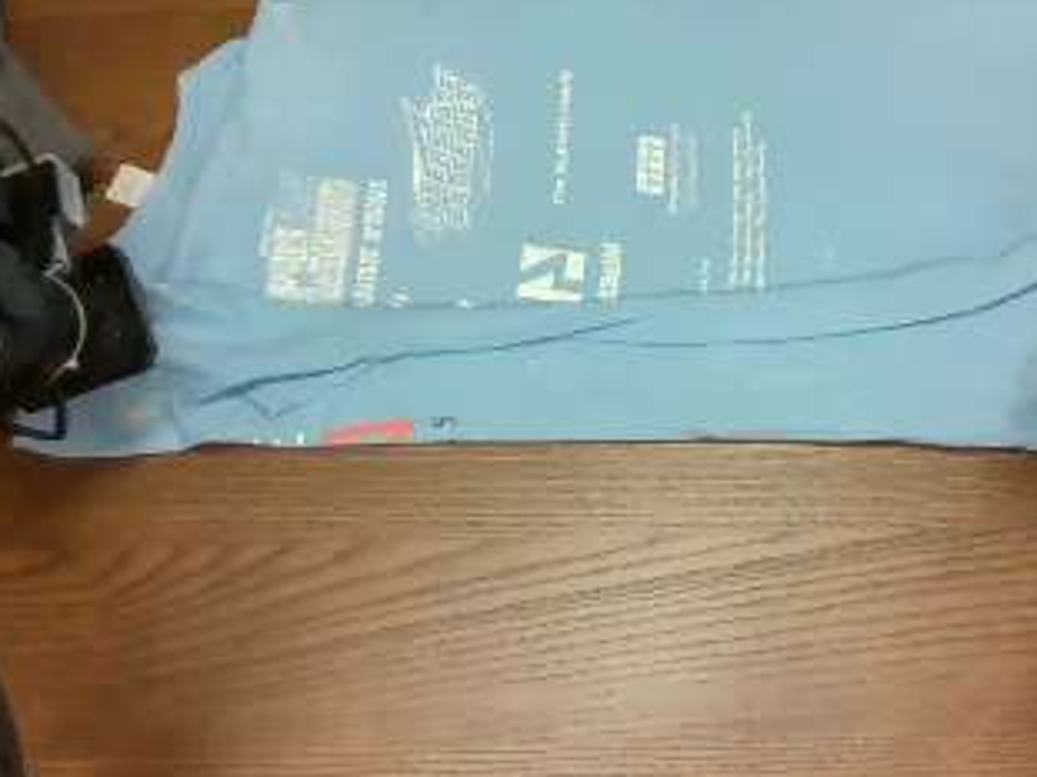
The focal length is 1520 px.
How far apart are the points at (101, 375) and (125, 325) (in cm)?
2.9
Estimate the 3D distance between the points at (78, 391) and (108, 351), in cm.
2.9
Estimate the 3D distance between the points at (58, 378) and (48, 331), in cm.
4.8
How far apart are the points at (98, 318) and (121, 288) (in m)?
0.020
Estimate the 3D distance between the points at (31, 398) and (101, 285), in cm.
7.1
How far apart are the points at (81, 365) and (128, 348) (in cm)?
2.5
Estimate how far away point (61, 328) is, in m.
0.771
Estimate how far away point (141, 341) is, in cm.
81.0
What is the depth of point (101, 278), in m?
0.816
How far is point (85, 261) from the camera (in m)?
0.818
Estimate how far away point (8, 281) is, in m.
0.674
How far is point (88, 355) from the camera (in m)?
0.807
